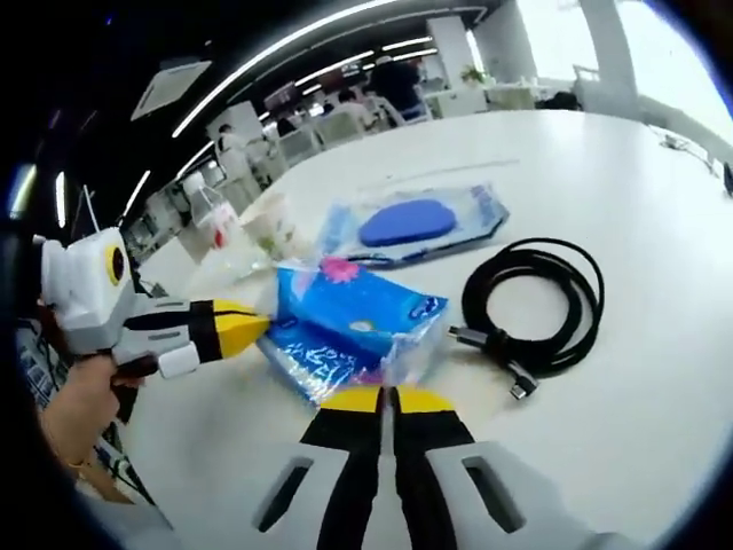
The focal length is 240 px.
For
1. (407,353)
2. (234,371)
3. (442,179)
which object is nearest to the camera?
(407,353)

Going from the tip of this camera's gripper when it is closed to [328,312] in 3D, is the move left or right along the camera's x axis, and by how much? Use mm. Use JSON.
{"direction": "left", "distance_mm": 50}

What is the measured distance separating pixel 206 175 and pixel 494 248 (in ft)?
18.431

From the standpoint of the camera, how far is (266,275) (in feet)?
1.014

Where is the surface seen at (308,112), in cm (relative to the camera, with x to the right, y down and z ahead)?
(-101.0, -228.7, 266.5)

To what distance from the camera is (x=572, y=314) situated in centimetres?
12.6

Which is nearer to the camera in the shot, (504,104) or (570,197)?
(570,197)

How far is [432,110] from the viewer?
2.336m

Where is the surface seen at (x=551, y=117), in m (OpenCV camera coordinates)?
(0.563, -0.535, 0.518)

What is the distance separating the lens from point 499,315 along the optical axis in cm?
15.9

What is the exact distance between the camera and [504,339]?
0.129 m

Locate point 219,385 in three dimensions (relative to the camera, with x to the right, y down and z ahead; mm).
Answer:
(-169, 112, 192)

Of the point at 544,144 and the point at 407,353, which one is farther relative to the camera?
the point at 544,144

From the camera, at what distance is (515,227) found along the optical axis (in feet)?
0.713

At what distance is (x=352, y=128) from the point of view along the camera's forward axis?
7.013 feet

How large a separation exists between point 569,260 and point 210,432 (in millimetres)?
369

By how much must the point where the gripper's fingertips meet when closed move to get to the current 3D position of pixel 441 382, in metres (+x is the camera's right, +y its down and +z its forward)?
(0.027, 0.011, 0.014)

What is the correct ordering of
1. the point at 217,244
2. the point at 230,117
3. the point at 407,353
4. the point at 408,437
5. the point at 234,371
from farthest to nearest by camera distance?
1. the point at 230,117
2. the point at 217,244
3. the point at 234,371
4. the point at 407,353
5. the point at 408,437

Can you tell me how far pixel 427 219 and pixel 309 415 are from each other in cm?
21.9

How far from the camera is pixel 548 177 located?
0.872ft

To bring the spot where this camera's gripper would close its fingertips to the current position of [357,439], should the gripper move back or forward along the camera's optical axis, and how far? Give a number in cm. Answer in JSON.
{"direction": "back", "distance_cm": 6.4}

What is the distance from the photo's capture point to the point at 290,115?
2.637m

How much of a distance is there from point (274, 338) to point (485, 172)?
354 millimetres

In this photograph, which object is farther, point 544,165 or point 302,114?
point 302,114

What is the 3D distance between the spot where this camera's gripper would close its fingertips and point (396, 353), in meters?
0.019

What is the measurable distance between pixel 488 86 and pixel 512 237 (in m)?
3.313

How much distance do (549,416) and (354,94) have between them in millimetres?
3090
